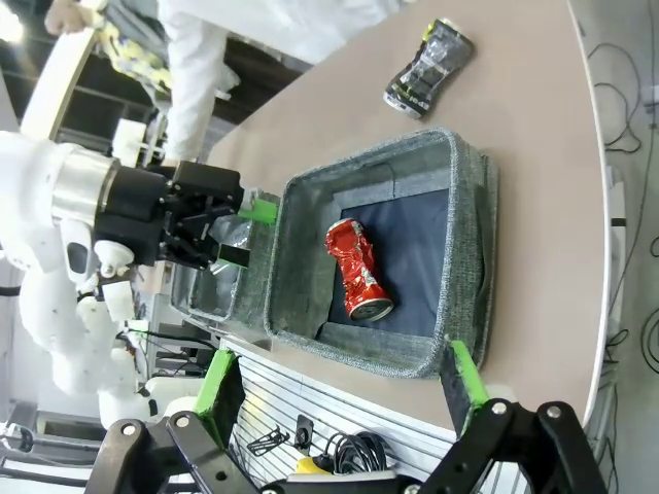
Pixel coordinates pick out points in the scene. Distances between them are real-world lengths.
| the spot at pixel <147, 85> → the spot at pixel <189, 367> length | 189.9 centimeters. |
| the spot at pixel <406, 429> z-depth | 54.1 centimeters. |
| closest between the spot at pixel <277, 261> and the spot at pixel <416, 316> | The spot at pixel <416, 316>. |
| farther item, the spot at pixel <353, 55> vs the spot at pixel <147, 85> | The spot at pixel <147, 85>. |
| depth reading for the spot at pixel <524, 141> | 32.6 centimeters. |
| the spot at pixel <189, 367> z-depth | 247.1 centimeters. |
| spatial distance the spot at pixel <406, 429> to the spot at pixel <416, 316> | 26.0 centimeters. |
